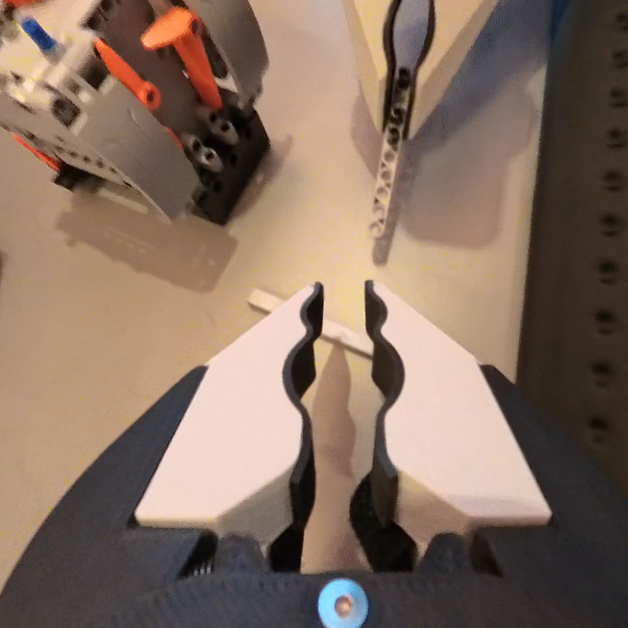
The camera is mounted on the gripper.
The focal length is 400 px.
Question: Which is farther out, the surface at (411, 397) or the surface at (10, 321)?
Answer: The surface at (10, 321) is further away.

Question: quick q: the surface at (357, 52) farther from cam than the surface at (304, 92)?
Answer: no

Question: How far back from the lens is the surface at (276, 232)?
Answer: Roughly 21.5 cm.

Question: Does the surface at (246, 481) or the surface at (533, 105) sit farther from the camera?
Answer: My answer is the surface at (533, 105).

